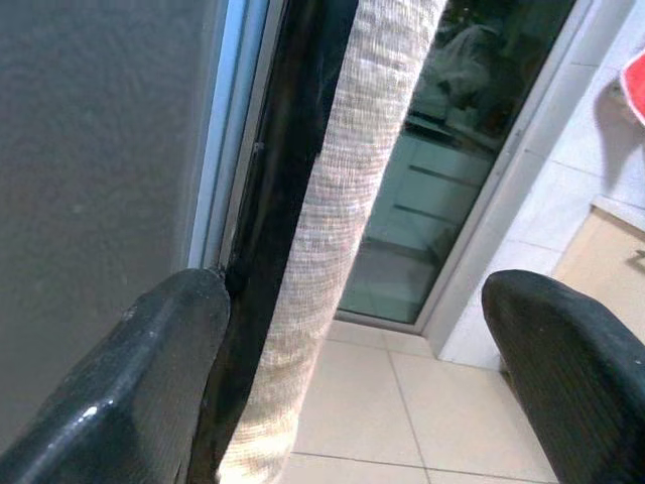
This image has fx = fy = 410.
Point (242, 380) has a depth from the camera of 0.114 meters.
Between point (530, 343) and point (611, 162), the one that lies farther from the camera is point (611, 162).
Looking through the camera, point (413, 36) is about 0.083 meters away.
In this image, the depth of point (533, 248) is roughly 1.083 meters.
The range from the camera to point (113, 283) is 0.108 meters.
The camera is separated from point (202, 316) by 0.082 meters.
